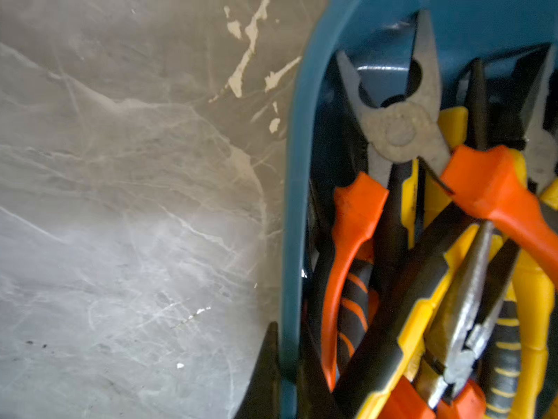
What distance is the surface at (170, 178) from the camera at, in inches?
roughly 5.0 inches
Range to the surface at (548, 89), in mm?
roughly 104 millimeters
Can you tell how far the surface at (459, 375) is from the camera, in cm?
roughly 8.7 centimeters
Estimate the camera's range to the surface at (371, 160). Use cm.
roughly 8.5 centimeters
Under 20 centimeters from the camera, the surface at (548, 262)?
yes
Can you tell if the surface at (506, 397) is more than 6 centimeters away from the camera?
yes
